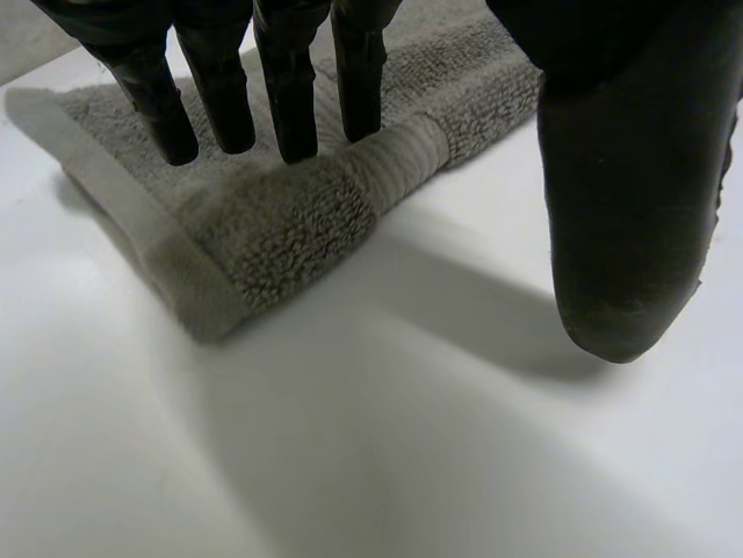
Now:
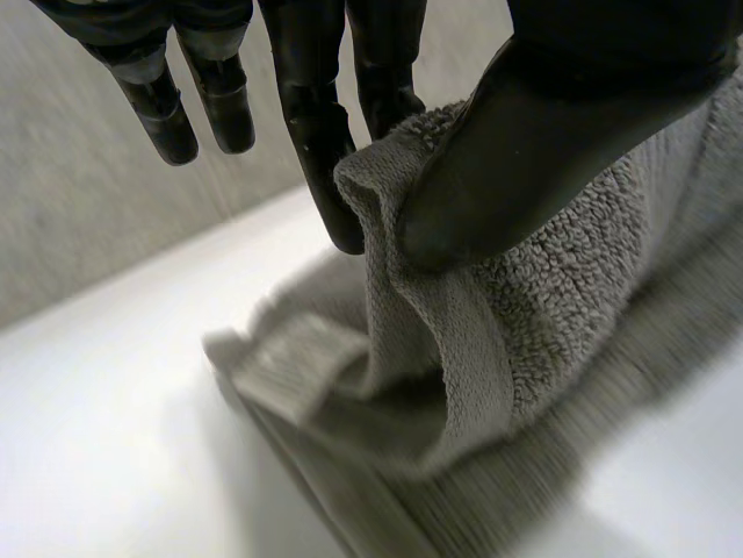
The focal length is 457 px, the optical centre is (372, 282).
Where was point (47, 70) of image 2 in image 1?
out of view
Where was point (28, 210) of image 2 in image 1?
out of view
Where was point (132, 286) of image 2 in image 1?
[53, 80]
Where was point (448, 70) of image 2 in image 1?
out of view
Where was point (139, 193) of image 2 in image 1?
out of view
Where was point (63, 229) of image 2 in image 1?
out of view
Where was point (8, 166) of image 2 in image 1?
out of view
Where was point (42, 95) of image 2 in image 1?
out of view
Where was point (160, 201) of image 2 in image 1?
out of view
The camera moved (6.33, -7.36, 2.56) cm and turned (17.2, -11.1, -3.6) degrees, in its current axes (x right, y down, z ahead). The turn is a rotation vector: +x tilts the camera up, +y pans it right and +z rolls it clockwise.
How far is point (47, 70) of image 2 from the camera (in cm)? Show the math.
Same point in image 1: out of view, so can't triangulate
Depth: about 52.6 cm
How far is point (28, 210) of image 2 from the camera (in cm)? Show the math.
Same point in image 1: out of view, so can't triangulate
Depth: about 54.6 cm
